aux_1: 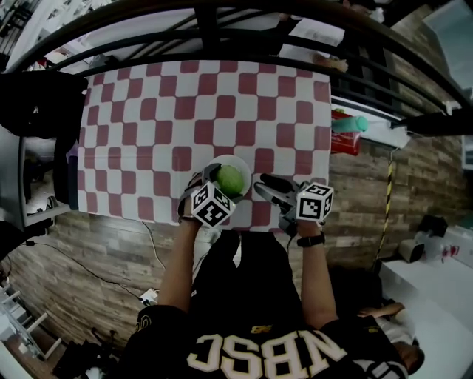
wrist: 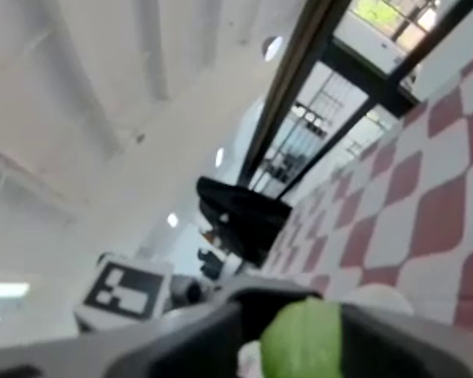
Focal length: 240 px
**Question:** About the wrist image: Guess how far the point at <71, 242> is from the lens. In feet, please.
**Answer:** 14.1 ft

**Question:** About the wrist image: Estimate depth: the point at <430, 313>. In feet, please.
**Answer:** 0.5 ft

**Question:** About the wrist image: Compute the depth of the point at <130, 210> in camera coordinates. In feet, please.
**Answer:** 15.6 ft

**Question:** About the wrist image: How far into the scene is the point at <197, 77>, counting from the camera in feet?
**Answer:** 17.9 ft

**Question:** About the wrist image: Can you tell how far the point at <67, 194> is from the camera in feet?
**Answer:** 12.8 ft

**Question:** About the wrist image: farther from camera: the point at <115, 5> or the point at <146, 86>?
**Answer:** The point at <146, 86>

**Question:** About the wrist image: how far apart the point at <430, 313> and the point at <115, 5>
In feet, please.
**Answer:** 13.5 ft

